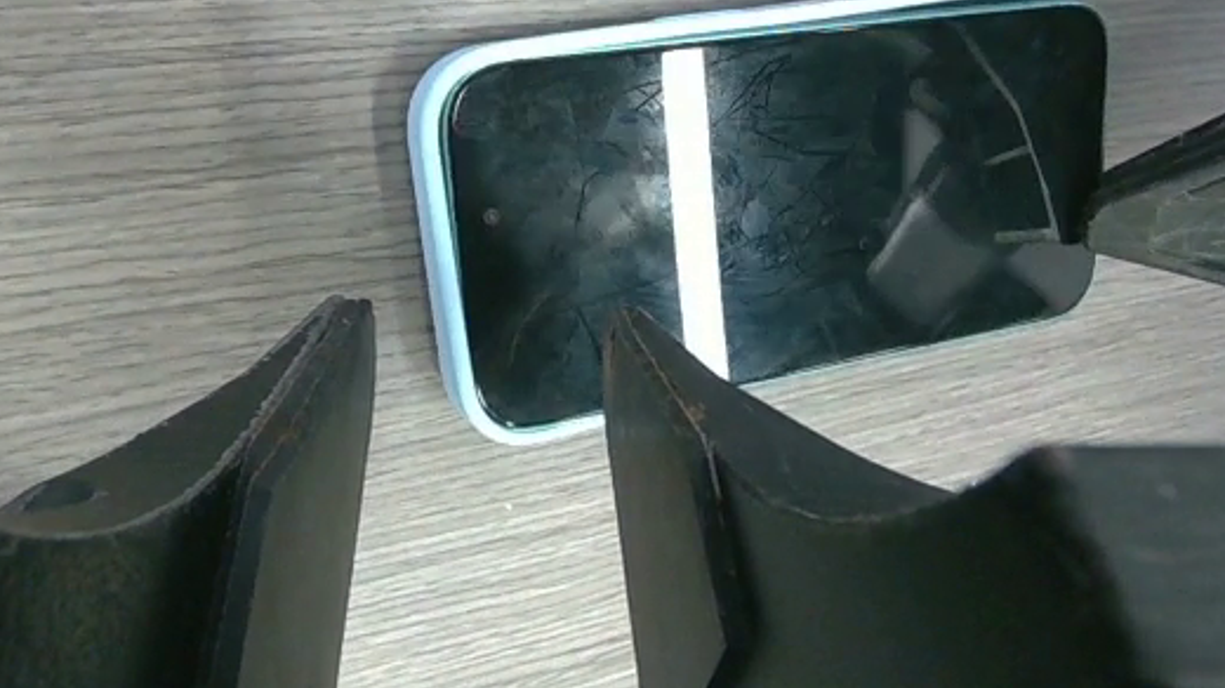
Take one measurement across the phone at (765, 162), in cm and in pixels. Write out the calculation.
True size ~ 7.6 cm
Opposite edges: (744, 12), (795, 371)
Apparent size = sqrt((795 - 744)**2 + (371 - 12)**2) = 363 px
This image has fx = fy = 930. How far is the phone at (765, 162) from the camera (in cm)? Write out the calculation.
Distance = focal length * true size / apparent size = 930 * 7.6 / 363 = 19.5 cm
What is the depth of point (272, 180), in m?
0.162
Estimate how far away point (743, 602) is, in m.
0.070
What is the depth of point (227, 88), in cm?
15.6
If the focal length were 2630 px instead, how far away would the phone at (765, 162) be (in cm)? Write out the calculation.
Distance = focal length * true size / apparent size = 2630 * 7.6 / 363 = 55.1 cm
